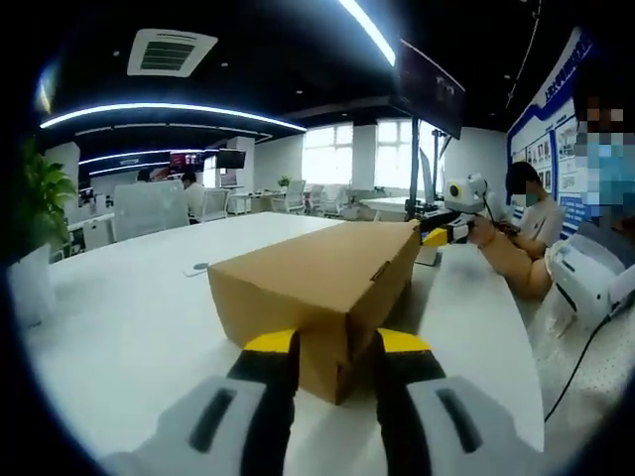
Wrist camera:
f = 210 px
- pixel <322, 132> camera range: 194.5 in
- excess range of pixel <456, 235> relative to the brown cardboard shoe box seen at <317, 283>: 7.1 in
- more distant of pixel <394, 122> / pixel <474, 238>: Pixel <394, 122>
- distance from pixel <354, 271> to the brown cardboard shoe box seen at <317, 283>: 1.3 in
